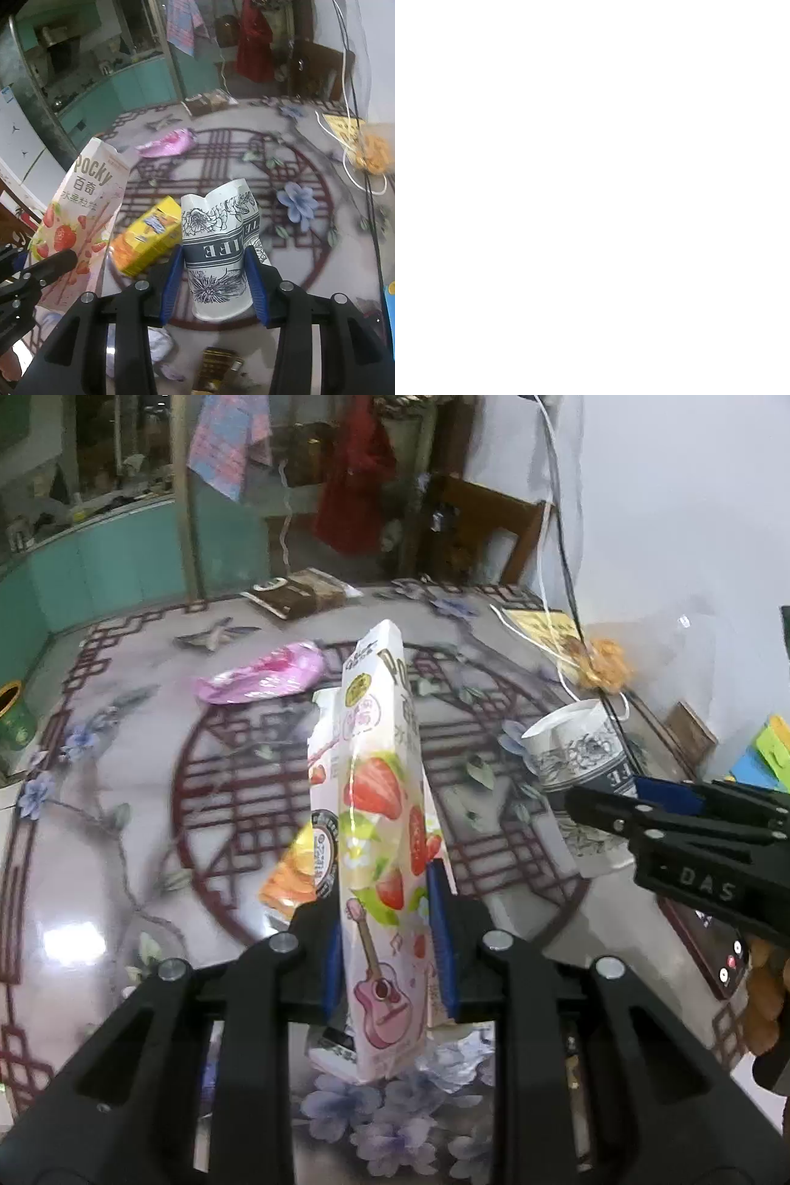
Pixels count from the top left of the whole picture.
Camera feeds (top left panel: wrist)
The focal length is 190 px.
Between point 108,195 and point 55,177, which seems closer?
point 108,195

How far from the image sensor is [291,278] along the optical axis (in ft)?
0.69

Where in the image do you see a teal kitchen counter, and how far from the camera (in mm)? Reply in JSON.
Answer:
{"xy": [106, 97], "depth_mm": 2175}

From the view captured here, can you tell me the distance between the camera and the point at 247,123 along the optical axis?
449 millimetres

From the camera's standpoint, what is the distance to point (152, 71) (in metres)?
2.08

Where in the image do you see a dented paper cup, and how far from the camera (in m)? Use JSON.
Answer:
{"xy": [218, 242], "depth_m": 0.105}

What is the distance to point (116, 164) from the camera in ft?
0.52

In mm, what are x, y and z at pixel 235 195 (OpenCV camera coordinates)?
(23, -1, 111)

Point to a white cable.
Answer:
[346,170]

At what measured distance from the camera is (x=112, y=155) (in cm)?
15.5

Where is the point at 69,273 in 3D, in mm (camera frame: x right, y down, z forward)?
(-113, 64, 125)

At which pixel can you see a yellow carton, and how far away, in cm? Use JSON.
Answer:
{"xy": [149, 237], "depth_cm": 26.1}

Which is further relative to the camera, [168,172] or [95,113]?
[95,113]

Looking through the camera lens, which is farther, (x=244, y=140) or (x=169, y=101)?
(x=169, y=101)

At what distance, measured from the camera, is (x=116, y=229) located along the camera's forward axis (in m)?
0.33

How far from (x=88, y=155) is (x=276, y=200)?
275 millimetres

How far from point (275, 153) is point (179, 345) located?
1.258ft

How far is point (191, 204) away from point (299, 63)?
0.98 meters

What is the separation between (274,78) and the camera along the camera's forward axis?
0.83 m

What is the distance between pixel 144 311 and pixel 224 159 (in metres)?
0.34

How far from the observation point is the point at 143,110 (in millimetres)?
657
